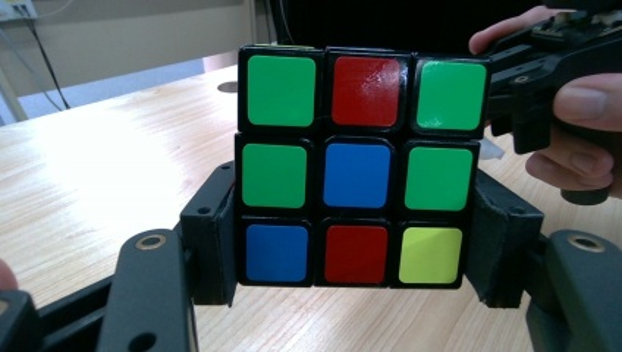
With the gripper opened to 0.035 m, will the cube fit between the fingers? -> No
